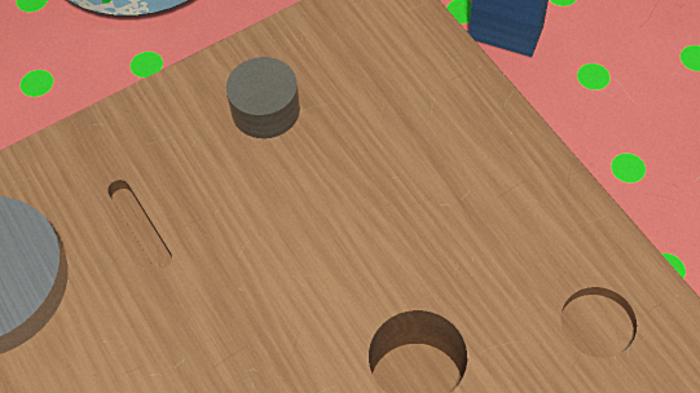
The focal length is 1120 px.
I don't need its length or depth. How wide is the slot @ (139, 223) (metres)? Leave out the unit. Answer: 0.006
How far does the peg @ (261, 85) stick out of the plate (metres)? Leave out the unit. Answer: 0.013
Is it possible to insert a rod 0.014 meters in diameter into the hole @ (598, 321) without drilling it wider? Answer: yes
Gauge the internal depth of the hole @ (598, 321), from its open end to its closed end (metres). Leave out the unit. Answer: 0.005
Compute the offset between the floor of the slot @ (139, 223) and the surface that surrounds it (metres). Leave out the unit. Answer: 0.005
